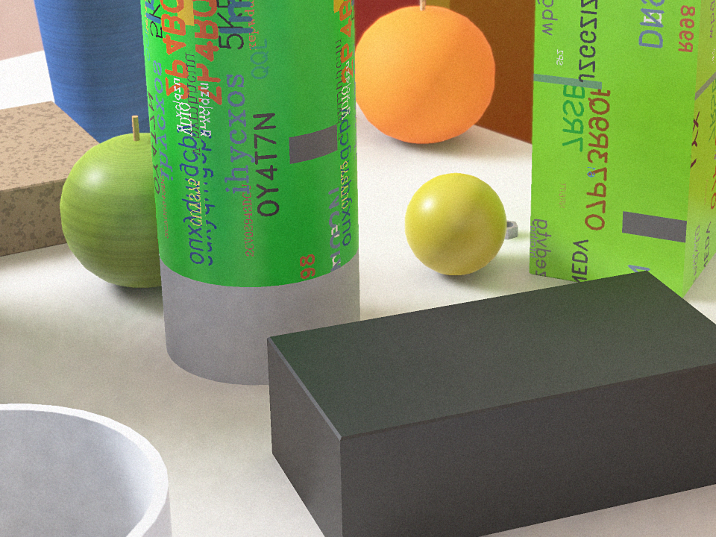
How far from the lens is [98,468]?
16.54 inches

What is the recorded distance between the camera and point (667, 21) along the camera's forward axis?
2.129ft

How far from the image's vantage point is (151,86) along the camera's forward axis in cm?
60.9

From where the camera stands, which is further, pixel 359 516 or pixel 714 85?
pixel 714 85

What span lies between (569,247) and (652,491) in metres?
0.171

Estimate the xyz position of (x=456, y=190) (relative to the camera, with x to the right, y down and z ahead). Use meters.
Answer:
(0.040, -0.032, 0.697)

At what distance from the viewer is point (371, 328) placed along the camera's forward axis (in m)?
0.571

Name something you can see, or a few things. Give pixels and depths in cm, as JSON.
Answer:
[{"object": "ball", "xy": [455, 224], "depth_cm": 69.3}]

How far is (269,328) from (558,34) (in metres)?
0.166

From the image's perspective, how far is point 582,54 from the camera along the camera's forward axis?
2.196ft

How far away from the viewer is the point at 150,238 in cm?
67.9

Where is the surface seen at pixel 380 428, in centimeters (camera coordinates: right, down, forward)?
(0.7, 4.8, 50.9)

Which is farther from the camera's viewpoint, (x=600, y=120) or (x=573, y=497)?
(x=600, y=120)

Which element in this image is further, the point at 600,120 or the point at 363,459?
the point at 600,120

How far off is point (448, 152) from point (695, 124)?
209 mm

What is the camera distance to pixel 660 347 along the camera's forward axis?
553 millimetres

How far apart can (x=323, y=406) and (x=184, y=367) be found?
0.134 m

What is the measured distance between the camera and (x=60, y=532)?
1.423ft
